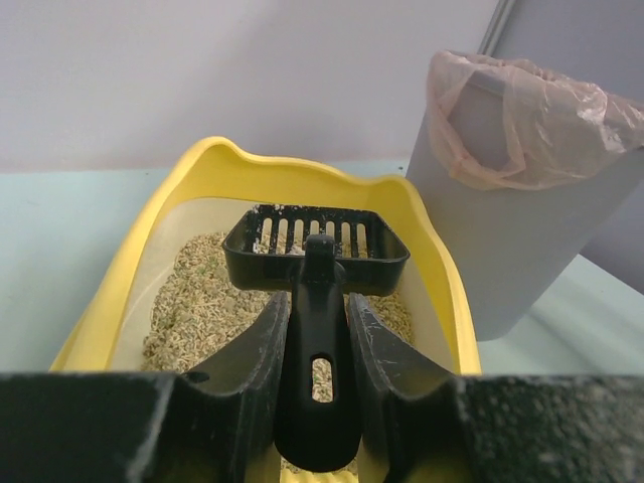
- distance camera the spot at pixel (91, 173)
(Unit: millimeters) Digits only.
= 555
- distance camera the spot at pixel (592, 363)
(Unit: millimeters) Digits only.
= 482
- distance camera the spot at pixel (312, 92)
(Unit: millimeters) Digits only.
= 702
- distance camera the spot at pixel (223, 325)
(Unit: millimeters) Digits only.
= 355
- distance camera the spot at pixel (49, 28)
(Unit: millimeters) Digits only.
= 455
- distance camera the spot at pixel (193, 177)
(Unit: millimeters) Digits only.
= 370
